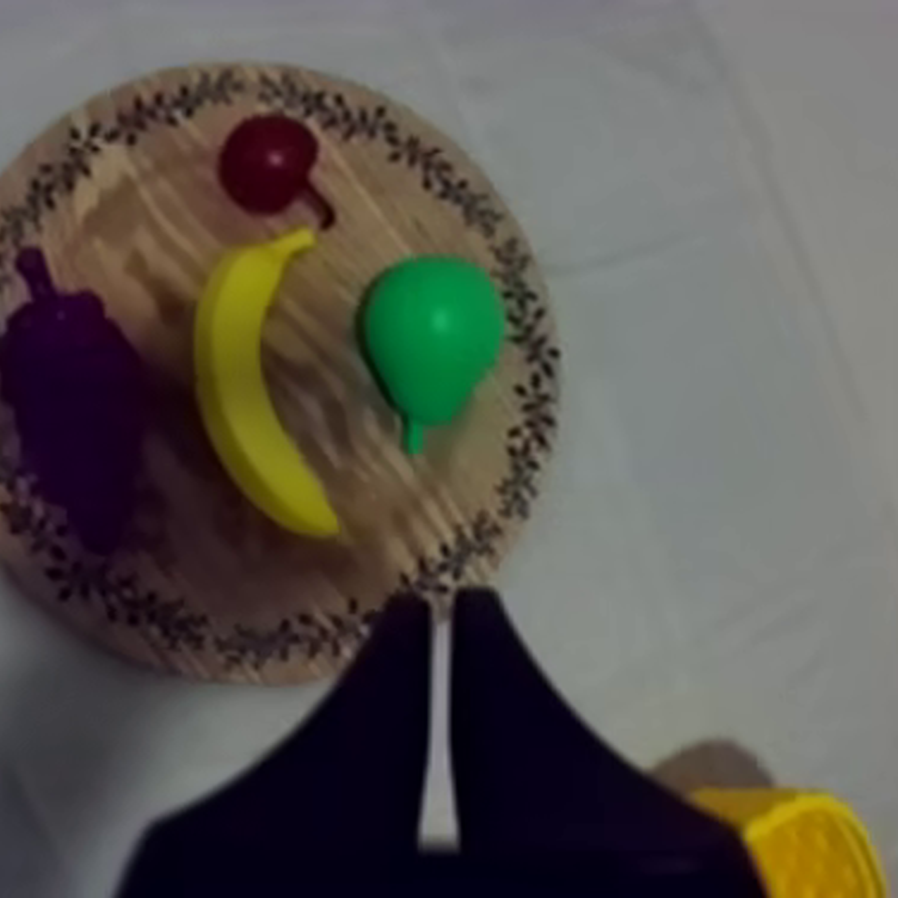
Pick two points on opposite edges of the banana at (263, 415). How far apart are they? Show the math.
Actual span ≈ 12.5 cm
Endpoints: (249, 244), (272, 520)
Apparent span = sqrt((272 - 249)^2 + (520 - 244)^2) = 277 px
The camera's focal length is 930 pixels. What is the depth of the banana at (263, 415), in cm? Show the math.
Depth = focal length * actual span / apparent span = 930 * 12.5 / 277 = 42.0 cm
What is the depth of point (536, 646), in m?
0.465
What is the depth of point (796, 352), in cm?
55.7
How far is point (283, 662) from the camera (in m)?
0.405
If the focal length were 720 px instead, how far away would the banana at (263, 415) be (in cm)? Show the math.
Depth = focal length * actual span / apparent span = 720 * 12.5 / 277 = 32.5 cm
